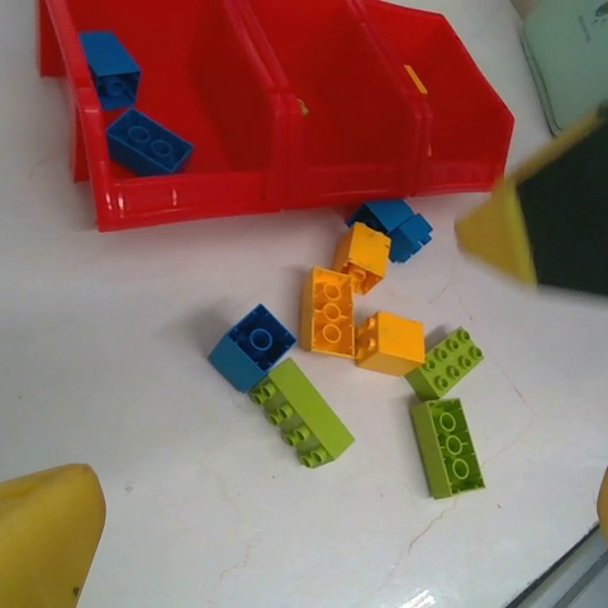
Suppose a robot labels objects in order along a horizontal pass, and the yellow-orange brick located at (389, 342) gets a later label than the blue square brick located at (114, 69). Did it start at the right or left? left
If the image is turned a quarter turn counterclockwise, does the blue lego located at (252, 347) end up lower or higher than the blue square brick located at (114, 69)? higher
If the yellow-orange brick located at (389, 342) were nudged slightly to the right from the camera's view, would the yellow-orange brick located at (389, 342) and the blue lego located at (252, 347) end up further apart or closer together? further apart
